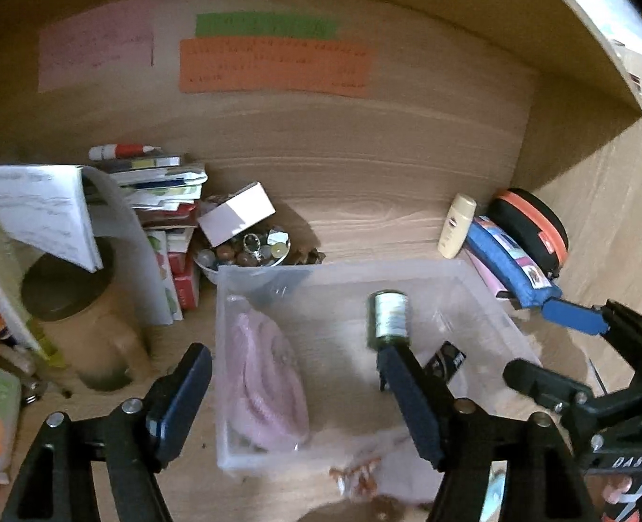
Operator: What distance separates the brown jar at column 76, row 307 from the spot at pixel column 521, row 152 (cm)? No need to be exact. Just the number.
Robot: 62
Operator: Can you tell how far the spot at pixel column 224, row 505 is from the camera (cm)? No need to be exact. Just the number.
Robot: 14
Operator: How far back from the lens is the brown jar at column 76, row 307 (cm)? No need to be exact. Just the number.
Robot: 14
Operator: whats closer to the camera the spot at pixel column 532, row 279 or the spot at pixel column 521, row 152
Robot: spot at pixel column 532, row 279
